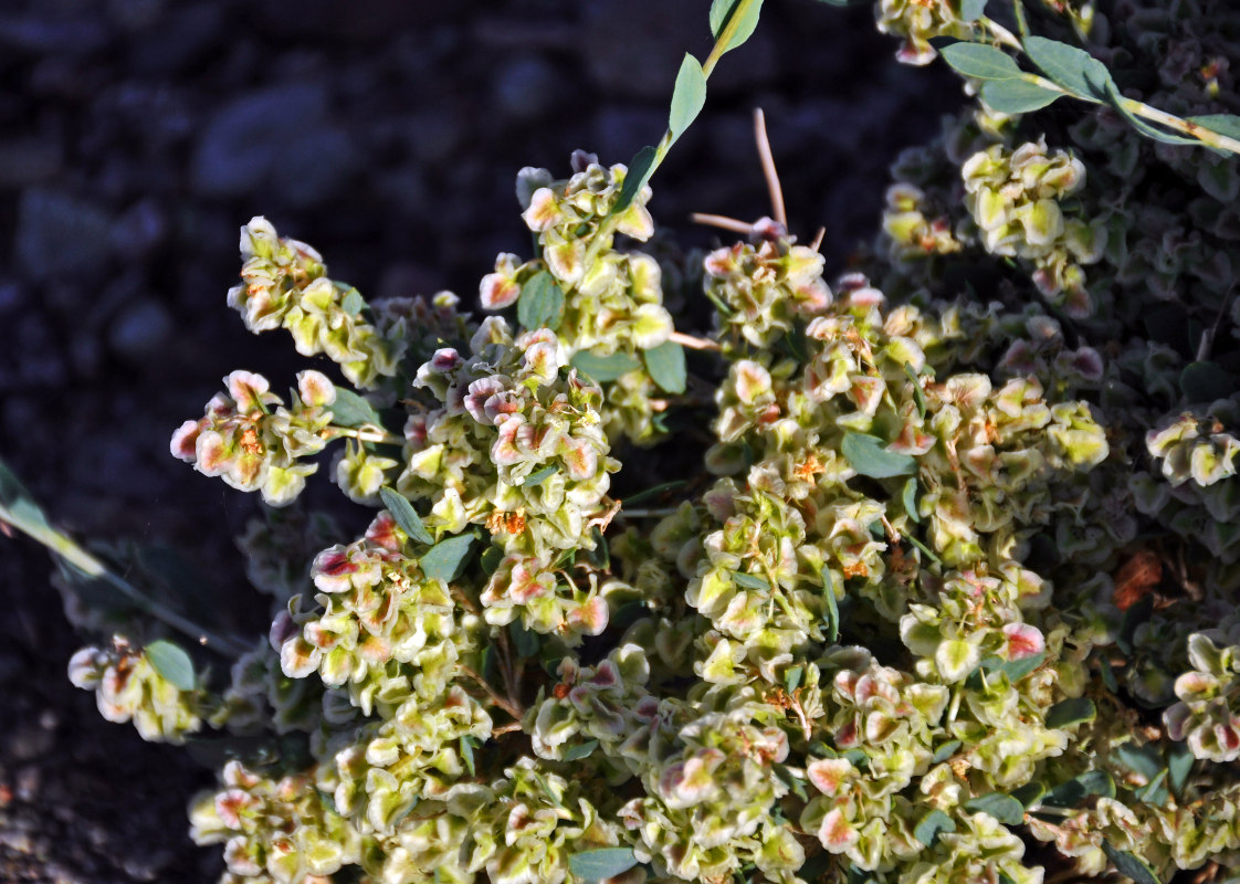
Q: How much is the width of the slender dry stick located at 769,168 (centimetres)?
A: 0.2 centimetres
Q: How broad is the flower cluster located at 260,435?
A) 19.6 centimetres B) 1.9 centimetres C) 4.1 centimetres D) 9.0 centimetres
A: B
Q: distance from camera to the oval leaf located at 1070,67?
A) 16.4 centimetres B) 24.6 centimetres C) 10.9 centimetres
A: B
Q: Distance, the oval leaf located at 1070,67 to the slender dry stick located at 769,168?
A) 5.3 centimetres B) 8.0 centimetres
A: A
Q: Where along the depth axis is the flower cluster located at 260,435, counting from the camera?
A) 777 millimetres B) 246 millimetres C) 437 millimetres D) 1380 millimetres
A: B
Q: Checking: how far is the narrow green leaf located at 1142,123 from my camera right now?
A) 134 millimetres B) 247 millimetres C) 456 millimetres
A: B
